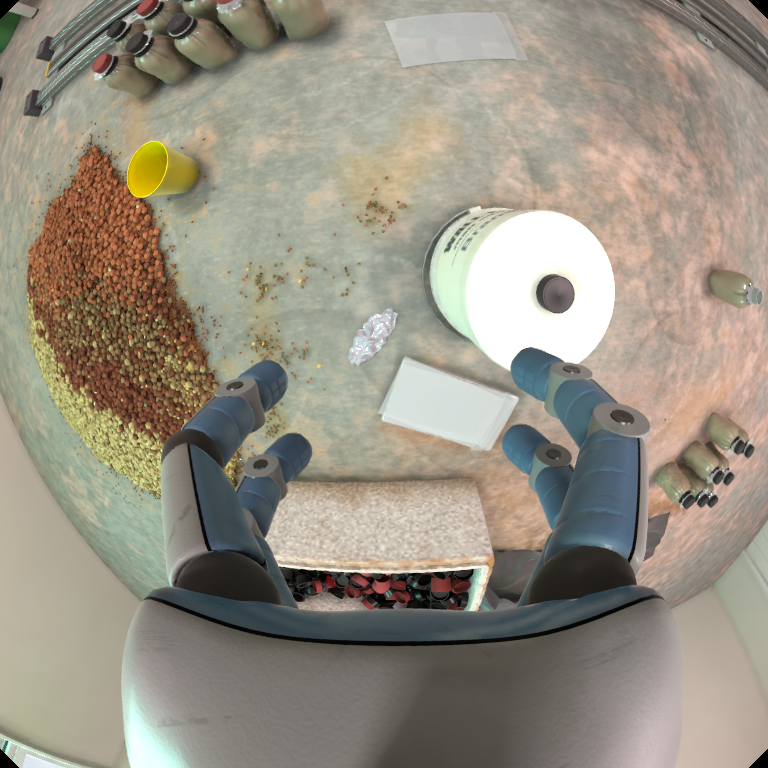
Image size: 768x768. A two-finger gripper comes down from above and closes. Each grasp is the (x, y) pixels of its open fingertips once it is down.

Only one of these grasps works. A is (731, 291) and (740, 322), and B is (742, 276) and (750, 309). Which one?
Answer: B

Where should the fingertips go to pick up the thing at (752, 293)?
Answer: [[745, 273], [750, 308]]

